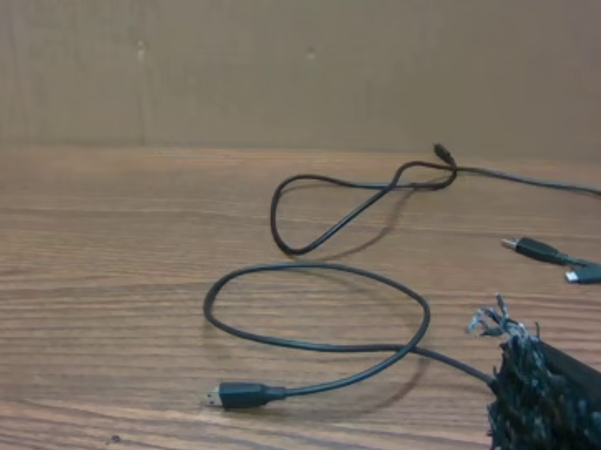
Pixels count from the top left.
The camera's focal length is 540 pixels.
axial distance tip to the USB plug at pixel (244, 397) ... 0.148 meters
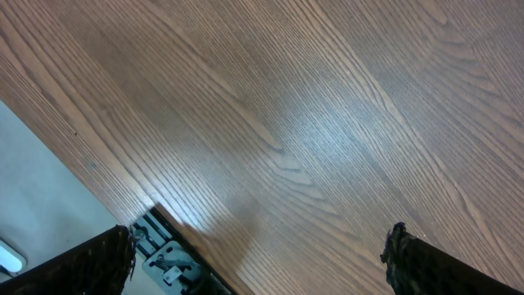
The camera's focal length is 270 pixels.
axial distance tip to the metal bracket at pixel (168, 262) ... 0.203 meters
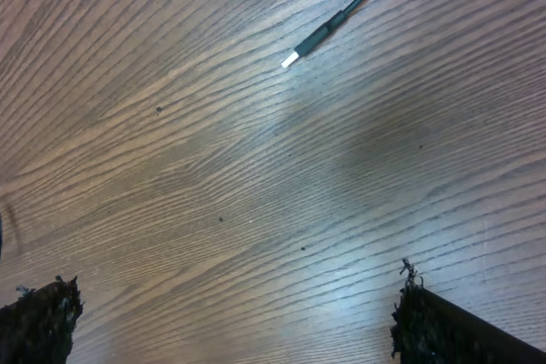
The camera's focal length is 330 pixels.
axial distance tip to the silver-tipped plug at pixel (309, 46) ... 0.171 meters
